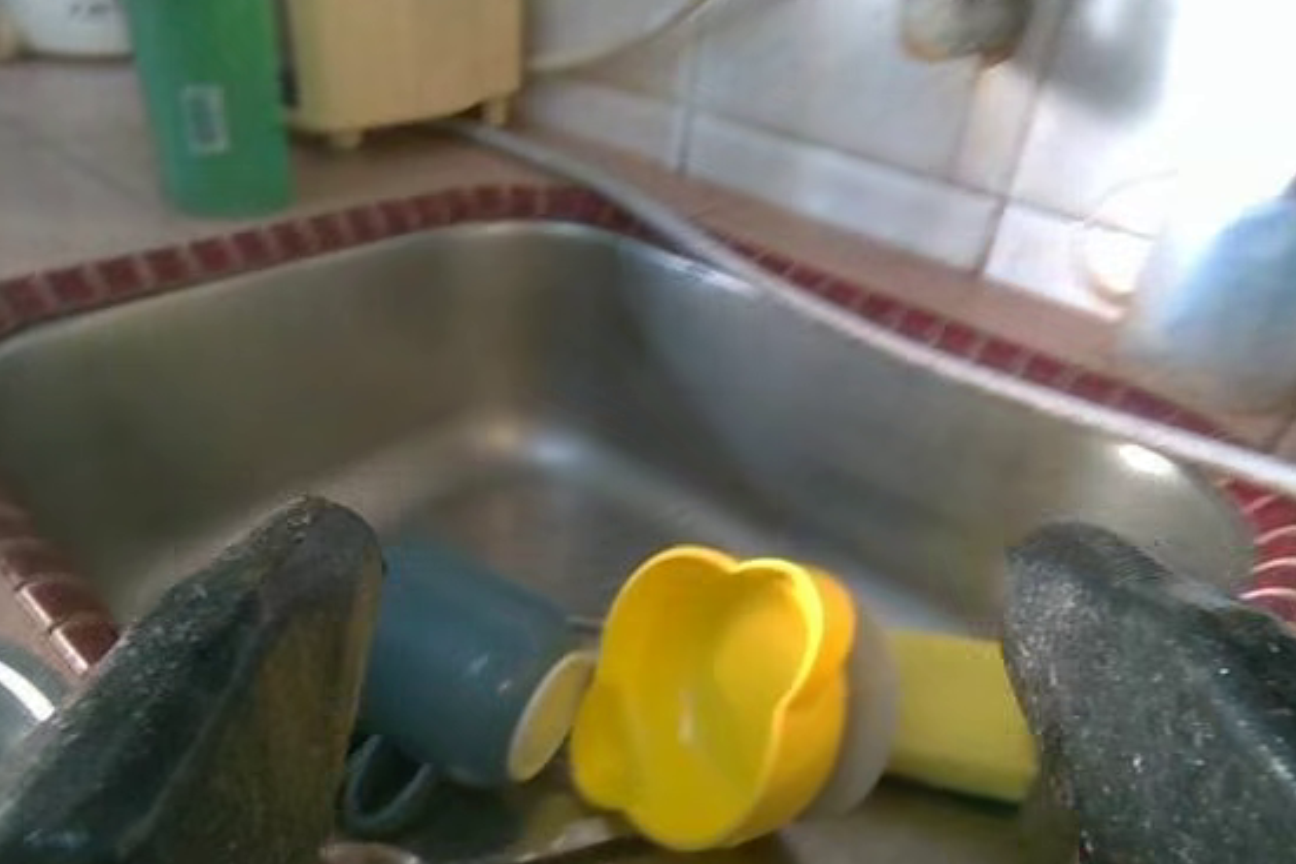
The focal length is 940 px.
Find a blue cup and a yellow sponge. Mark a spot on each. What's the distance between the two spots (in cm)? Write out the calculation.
Blue cup: pixel (477, 674), depth: about 34.4 cm
Yellow sponge: pixel (964, 742), depth: about 37.3 cm
Offset across the image: about 19.2 cm
Depth offset = 37.3 - 34.4 = 2.9 cm
Total distance = sqrt(offset across the image^2 + depth offset^2) = sqrt(19.2^2 + 2.9^2) = 19.4 cm
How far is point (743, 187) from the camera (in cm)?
53.1
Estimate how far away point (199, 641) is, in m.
0.07
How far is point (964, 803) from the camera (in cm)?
38.1
